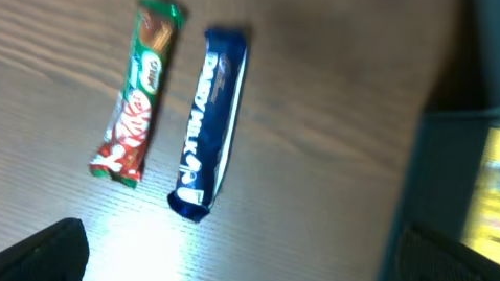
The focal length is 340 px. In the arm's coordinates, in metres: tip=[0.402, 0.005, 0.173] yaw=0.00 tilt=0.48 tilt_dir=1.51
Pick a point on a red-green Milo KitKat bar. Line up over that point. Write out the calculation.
Red-green Milo KitKat bar: at (117, 162)
Going straight down, the gripper lands at: (231, 165)
Offset right in the image ≈ -0.084 m
Offset up in the image ≈ 0.004 m
Image right, in the arm's axes = (cos(yaw), sin(yaw)) = (cos(0.00), sin(0.00)) = (1.000, 0.000)
Image up, in the arm's axes = (-sin(yaw), cos(yaw)) = (0.000, 1.000)
Move = offset right × image right + offset up × image up = -0.084 × (1.000, 0.000) + 0.004 × (0.000, 1.000) = (-0.084, 0.004) m
Target = tip + move = (0.402, 0.005) + (-0.084, 0.004) = (0.318, 0.009) m
Distance to move = √((-0.084)² + 0.004²) = 0.084 m
Lined up before moving (within 0.02 m)? 0.084 ≥ 0.02, so no
